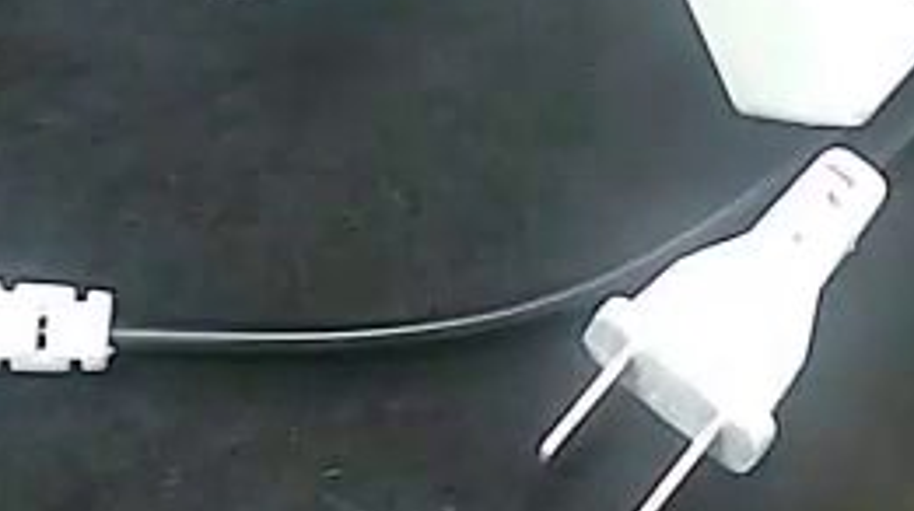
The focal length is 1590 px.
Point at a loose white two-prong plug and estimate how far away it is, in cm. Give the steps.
Location: (705, 344)
Opposite edges: (637, 290), (803, 366)
Span in the image = sqrt((803 - 637)^2 + (366 - 290)^2) = 183 px
Physical span ≈ 2.1 cm
Distance from the camera = focal length * physical span / span in the image = 1590 * 2.1 / 183 = 18.2 cm
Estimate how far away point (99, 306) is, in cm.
17.6
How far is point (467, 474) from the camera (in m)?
0.179
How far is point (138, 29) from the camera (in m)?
0.190
